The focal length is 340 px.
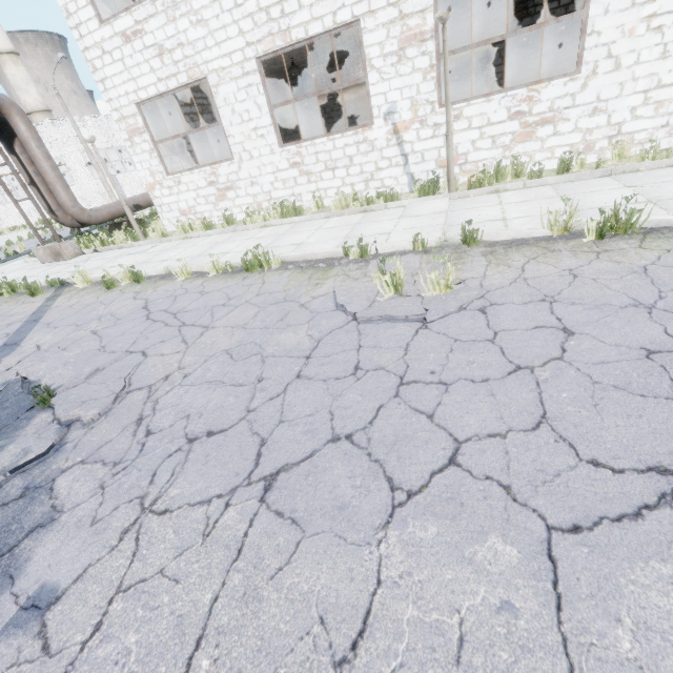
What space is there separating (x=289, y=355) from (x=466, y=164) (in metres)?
7.83

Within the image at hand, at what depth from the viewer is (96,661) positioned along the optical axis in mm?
1679

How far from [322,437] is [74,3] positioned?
14193mm

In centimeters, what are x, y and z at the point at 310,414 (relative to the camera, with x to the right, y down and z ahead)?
(-22, 66, 282)

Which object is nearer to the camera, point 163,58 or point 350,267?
point 350,267

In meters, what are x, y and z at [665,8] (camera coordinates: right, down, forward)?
(6.15, -6.13, 6.29)

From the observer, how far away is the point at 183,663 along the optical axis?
1.60 meters

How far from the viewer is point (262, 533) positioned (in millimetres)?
2049

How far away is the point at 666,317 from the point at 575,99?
23.4 ft

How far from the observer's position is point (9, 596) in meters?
2.06

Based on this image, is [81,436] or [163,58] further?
[163,58]

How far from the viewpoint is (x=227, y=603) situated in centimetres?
177

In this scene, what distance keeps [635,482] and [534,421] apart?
1.91 ft

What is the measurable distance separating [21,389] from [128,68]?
1057 cm

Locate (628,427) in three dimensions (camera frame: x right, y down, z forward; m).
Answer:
(1.83, 0.57, 2.12)

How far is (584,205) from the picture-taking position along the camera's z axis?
18.3 feet

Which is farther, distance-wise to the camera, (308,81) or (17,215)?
(17,215)

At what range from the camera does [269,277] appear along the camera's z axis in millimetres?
5977

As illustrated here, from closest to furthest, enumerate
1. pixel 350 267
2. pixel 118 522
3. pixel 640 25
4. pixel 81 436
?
pixel 118 522 < pixel 81 436 < pixel 350 267 < pixel 640 25

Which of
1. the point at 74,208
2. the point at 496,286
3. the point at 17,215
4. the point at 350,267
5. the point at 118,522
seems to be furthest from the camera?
the point at 17,215

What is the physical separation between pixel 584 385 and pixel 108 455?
389cm

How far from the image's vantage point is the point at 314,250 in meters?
6.21

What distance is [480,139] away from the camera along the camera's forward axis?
326 inches
